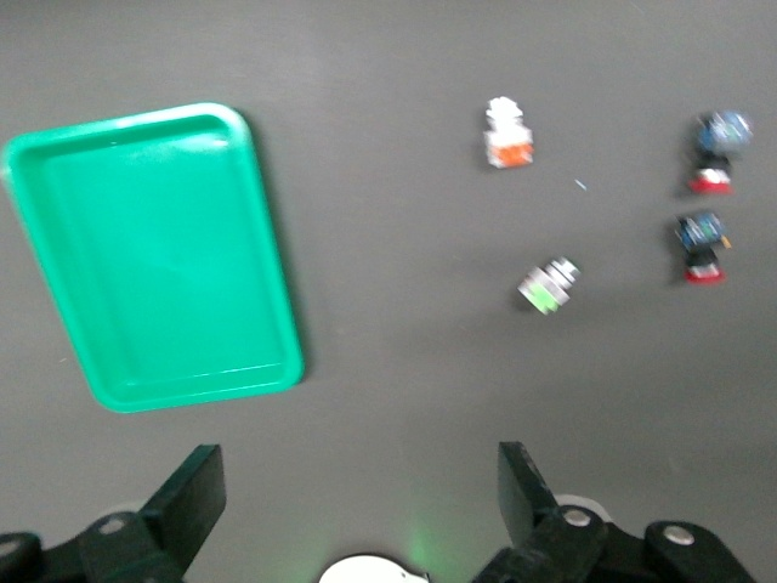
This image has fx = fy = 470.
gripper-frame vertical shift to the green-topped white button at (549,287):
up 4.1 cm
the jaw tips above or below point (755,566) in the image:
above
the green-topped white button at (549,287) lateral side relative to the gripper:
right
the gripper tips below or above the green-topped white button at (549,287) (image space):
below
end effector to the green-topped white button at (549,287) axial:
37.0 cm
